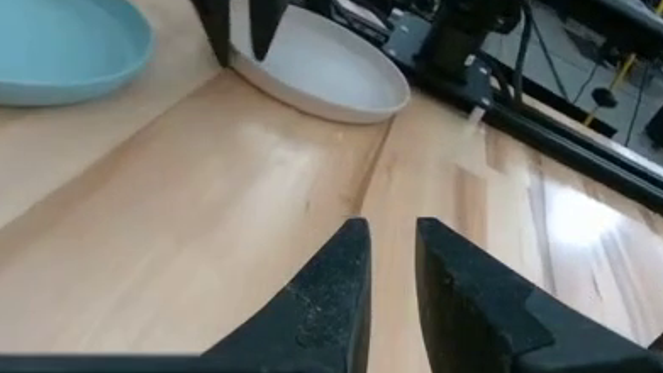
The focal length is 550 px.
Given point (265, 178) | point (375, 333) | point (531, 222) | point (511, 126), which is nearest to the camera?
point (375, 333)

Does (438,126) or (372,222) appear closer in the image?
(372,222)

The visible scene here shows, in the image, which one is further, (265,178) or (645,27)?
(645,27)

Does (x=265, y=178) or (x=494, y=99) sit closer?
(x=265, y=178)

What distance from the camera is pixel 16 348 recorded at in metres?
0.20

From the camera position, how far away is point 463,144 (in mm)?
500

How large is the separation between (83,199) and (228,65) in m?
0.19

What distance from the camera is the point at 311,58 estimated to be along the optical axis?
0.51 metres

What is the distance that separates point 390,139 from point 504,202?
105 millimetres

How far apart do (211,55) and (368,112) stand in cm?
13.2

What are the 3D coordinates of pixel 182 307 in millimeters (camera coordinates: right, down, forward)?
(-63, 51, 239)

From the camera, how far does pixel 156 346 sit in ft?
0.72

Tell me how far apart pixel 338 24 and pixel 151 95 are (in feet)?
0.85

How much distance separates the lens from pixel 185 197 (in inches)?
11.53

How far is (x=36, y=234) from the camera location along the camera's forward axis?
0.24 meters

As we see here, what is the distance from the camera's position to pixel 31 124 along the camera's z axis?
0.28 meters

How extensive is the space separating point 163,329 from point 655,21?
0.99 m

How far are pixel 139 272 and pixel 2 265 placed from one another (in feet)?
0.17

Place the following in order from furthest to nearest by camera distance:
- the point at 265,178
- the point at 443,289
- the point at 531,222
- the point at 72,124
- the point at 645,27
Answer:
the point at 645,27, the point at 531,222, the point at 265,178, the point at 72,124, the point at 443,289

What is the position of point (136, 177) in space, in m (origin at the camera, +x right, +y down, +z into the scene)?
(-0.101, -0.005, 0.289)

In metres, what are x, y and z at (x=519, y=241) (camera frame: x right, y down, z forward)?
(0.139, 0.040, 0.406)

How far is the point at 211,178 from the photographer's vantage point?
12.32 inches

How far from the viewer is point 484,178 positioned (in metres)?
0.46
